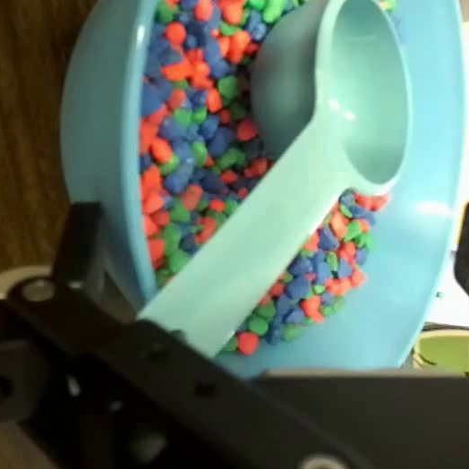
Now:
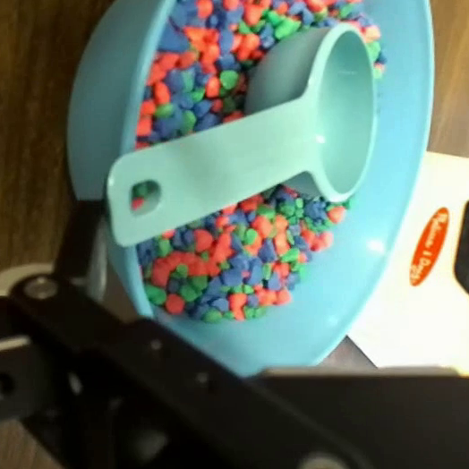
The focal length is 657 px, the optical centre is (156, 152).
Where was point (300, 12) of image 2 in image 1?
out of view
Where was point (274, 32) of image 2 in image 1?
[262, 17]
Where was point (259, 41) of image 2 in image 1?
[249, 35]
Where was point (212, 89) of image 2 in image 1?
[214, 104]
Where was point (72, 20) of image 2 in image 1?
[40, 86]
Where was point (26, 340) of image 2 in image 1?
on the gripper
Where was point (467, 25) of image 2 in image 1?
out of view
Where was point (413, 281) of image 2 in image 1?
out of view
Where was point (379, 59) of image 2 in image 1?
out of view
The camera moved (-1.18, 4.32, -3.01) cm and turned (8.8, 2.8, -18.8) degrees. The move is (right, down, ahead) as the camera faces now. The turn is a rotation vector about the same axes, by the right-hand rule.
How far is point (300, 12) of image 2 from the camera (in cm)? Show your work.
In image 1: out of view, so can't triangulate
Depth ≈ 23.8 cm
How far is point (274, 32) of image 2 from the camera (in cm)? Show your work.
In image 1: (262, 17)
Lens distortion: small
Without the rotation = (262, 17) rotated by (-8.8, -2.8, 18.8) degrees = (249, 154)
Parallax in y = 154 - 32 = 122 px
Pixels from centre = 154 - 152 = 2 px
Depth = (focal length * move down - pixels from centre * move ahead) / parallax = (657 * 4.32 - 2 * (-3.01)) / 122 = (2838.24 - (-6.02)) / 122 = 2844.26 / 122 = 23.3 cm
